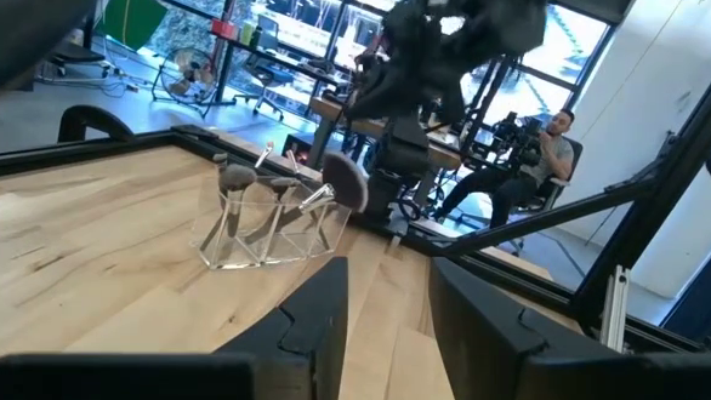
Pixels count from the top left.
| the point at <56, 307> distance to camera (feet) | 1 |
| distance between the point at <649, 274> and the point at <56, 307> (feet) | 14 |
| nearer item, the point at <223, 70> vs the point at <477, 393> | point at <477, 393> |
| est. distance the point at <477, 393> to the point at <658, 72> (feet) | 15 |
| the point at <649, 274> observed depth (feet) | 11 |
| the point at <658, 72> camera distance (feet) | 12 |
| further back: the point at <430, 26> or the point at <289, 96> | point at <289, 96> |
